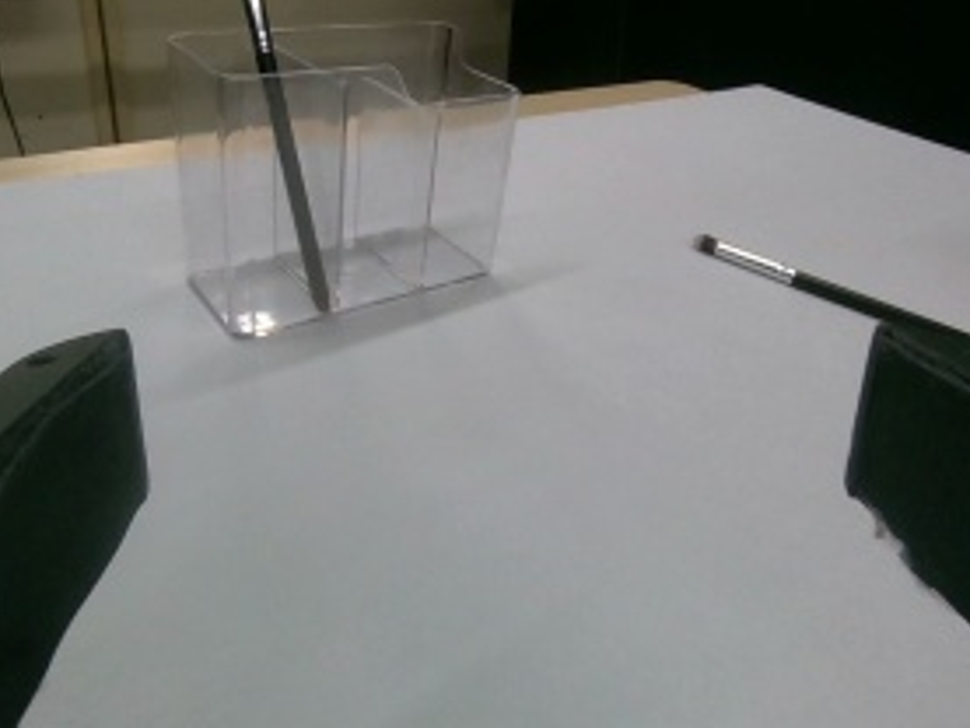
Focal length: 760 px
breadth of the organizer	131 mm
